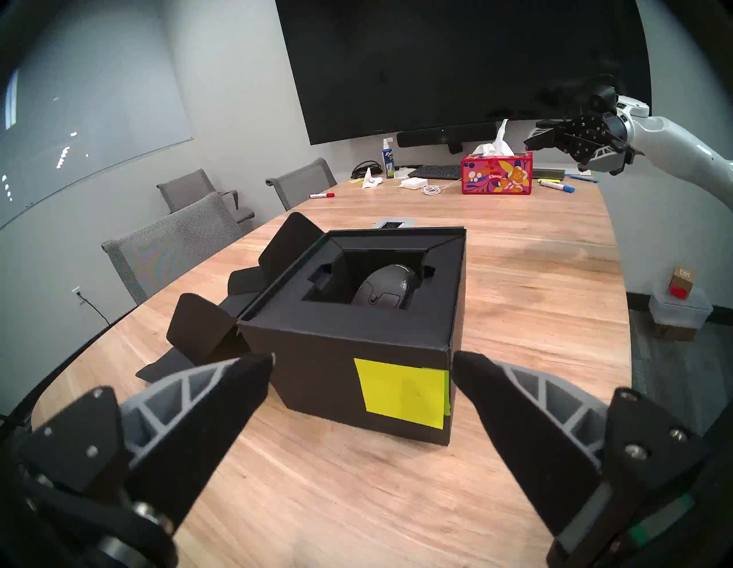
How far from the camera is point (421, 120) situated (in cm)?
123.0

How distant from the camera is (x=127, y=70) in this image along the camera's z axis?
1632 millimetres

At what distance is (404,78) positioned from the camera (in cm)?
116.2

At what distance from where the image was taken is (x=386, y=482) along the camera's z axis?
0.262 metres

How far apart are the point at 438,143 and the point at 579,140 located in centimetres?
95.9

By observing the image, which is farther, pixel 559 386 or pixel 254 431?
pixel 254 431

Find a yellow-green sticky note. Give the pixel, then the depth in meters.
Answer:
[400,392], 0.240 meters

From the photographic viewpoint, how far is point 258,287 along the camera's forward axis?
59.8 centimetres

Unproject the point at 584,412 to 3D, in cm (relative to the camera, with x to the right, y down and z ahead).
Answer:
(5.6, 3.3, 6.1)

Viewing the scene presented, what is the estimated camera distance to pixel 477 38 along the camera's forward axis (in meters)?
0.939

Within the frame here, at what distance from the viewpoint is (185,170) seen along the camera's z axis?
227.2 cm

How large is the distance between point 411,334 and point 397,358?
0.023m

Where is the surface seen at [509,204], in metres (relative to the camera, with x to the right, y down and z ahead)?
(0.440, -0.234, 0.809)

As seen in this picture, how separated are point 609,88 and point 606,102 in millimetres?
28

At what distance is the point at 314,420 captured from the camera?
1.103 feet

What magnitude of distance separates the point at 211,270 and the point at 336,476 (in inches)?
28.25

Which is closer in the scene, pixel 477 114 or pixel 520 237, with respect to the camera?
pixel 520 237
